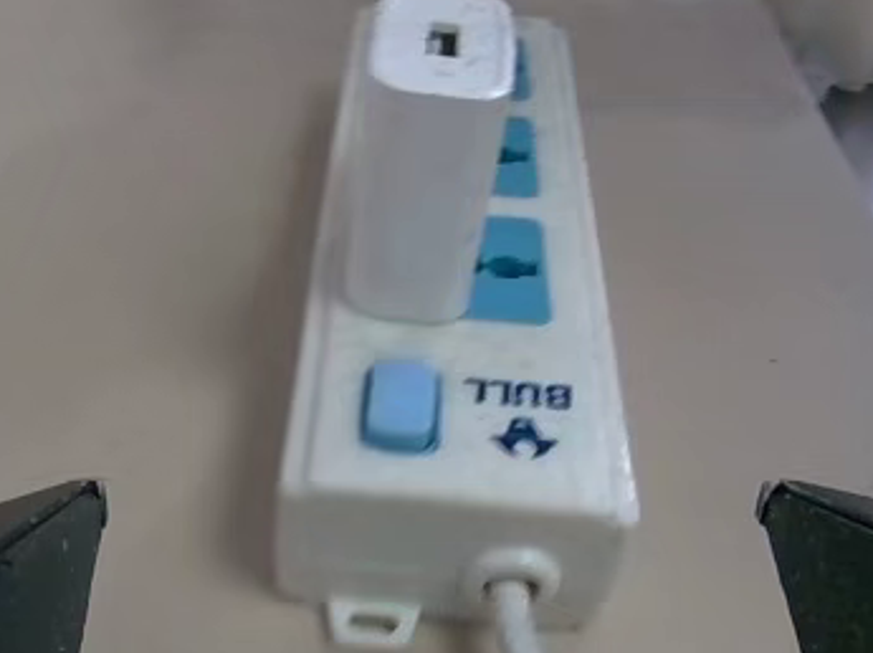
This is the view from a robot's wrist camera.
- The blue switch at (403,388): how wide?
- 11 mm
